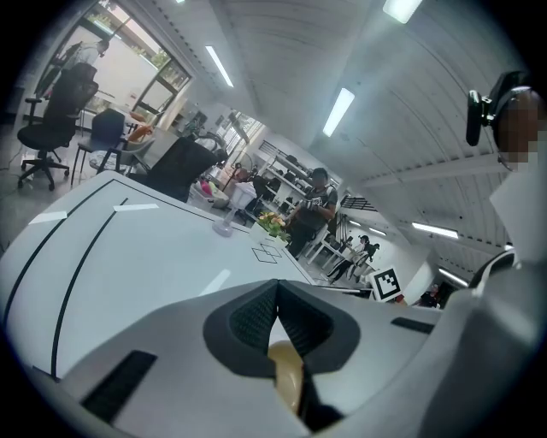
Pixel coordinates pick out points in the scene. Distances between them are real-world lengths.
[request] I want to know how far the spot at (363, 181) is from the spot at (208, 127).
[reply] Approximately 525.9 cm
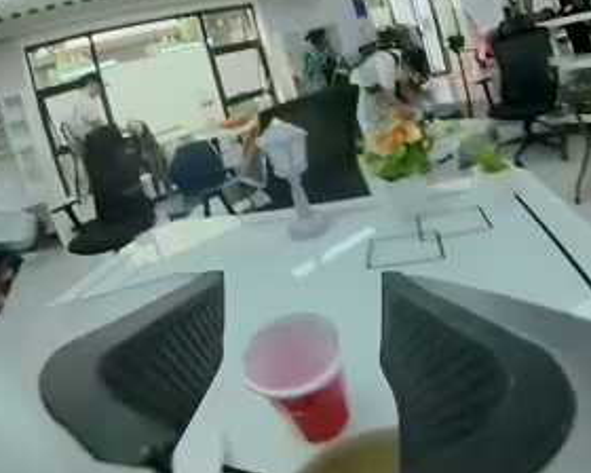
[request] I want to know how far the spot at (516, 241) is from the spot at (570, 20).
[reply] Approximately 280.8 cm
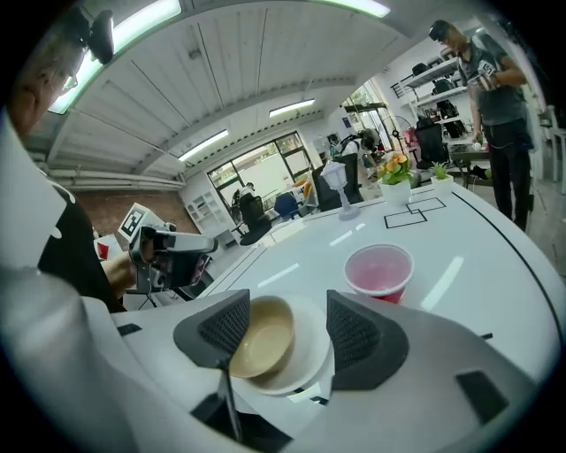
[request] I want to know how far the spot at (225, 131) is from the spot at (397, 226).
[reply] Approximately 315.9 cm
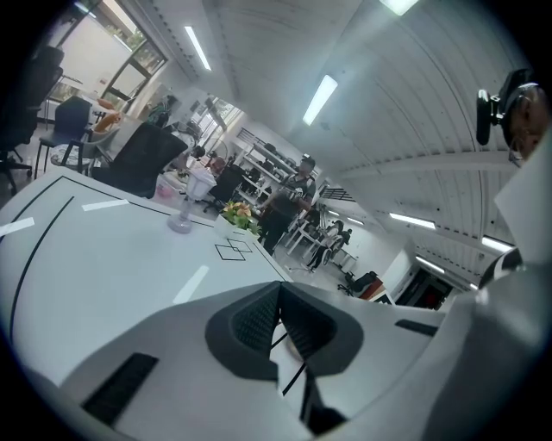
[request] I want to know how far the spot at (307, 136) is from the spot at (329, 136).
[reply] Approximately 67.8 cm
